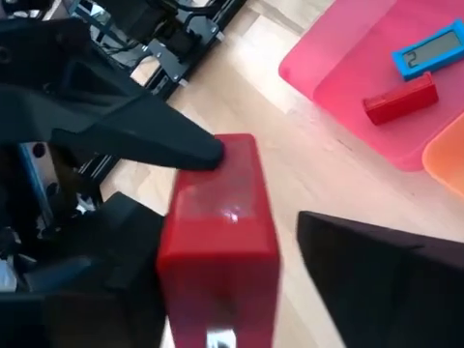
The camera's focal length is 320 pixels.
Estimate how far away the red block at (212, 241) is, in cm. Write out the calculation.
Physical size ≈ 2.7 cm
Edge pixels: (161, 241), (276, 241)
Apparent size = 276 - 161 = 115 px
Distance from the camera = focal length · physical size / apparent size = 320 · 2.7 / 115 = 7.5 cm
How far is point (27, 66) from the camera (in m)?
0.101
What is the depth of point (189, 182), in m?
0.091
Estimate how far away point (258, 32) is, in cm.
51.3
